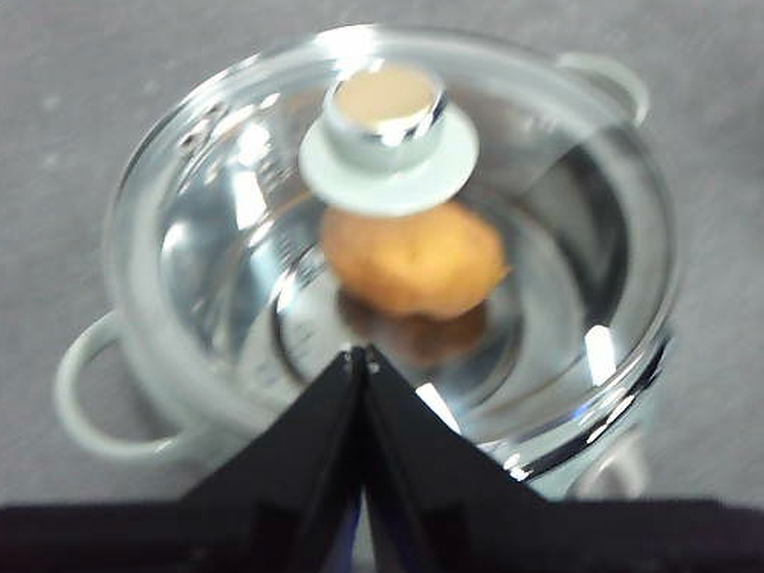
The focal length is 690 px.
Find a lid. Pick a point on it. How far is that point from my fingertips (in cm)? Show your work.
Where the fingertips would meet: at (365, 395), depth ≈ 12.3 cm
Lid: at (387, 174), depth ≈ 25.5 cm
Forward = object depth - fingertip depth = 25.5 - 12.3 = 13.2 cm
Right of the fingertips ≈ 0.9 cm
Down from the fingertips ≈ -4.9 cm
Straight-line distance = √(forward² + right² + down²) = √(13.2² + 0.9² + (-4.9)²) = 14.1 cm
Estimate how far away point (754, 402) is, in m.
0.38
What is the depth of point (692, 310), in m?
0.41
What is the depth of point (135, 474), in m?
0.39
